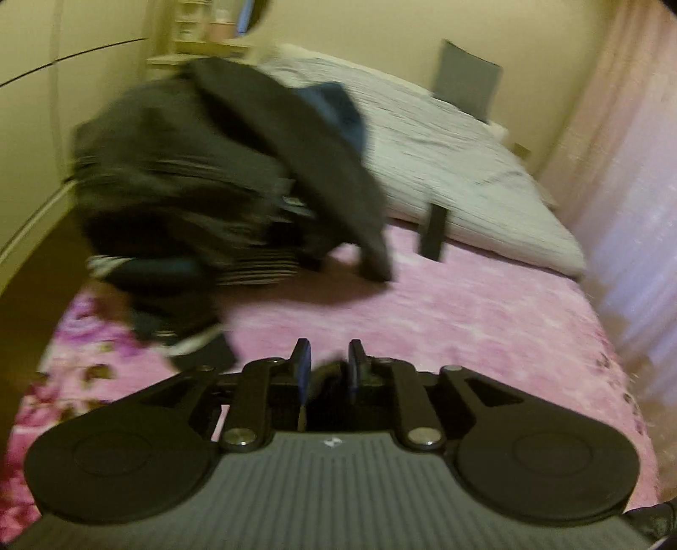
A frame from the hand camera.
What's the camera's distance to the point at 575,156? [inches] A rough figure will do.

Its depth is about 61 inches.

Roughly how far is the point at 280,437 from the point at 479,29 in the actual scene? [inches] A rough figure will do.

It comes to 86 inches.

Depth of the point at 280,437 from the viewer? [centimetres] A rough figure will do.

6 centimetres.

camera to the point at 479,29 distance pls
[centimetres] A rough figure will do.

That's 132 centimetres.

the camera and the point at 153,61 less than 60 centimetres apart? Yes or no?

No

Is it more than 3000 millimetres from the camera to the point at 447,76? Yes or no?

No

